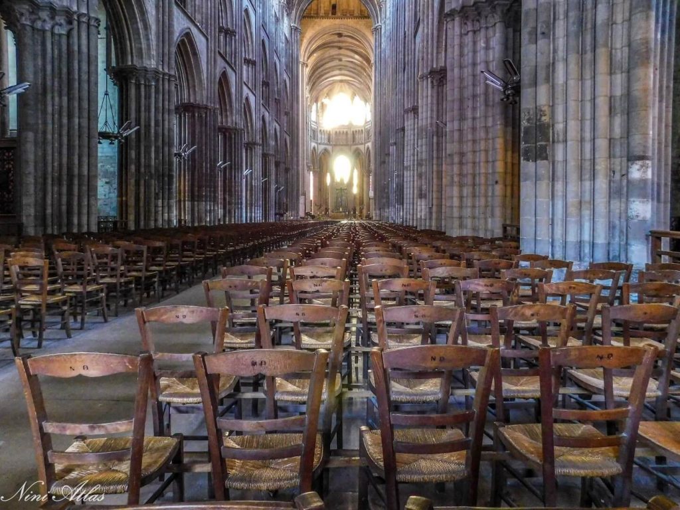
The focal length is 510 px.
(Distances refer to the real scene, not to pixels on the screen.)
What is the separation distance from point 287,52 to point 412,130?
26.4 m

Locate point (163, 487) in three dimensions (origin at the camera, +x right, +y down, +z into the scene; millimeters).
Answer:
(-867, 1141, 2518)

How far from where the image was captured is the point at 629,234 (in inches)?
372

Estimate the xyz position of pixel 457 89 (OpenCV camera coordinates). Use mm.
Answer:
(4123, -5772, 17906)

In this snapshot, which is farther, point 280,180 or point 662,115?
point 280,180

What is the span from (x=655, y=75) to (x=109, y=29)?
2280 cm

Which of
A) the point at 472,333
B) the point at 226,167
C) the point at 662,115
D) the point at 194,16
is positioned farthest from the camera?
the point at 226,167

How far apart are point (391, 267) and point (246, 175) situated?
3252cm

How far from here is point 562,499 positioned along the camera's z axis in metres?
2.84

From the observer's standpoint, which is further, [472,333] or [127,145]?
[127,145]

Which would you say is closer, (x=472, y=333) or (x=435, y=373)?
(x=435, y=373)

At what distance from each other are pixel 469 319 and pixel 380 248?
4.77 meters

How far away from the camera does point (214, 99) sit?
88.8ft

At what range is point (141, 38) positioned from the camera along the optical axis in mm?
19328

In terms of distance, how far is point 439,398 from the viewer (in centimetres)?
289

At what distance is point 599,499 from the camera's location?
2.61m

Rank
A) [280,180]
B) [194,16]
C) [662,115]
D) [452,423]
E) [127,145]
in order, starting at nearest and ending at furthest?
[452,423] < [662,115] < [127,145] < [194,16] < [280,180]

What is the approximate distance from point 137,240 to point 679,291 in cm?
942

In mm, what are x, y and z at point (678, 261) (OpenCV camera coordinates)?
(6331, 118, 9578)

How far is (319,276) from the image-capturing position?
18.5 feet

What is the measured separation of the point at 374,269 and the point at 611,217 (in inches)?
250

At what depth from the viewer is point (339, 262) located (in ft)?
20.7

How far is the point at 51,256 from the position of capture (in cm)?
894
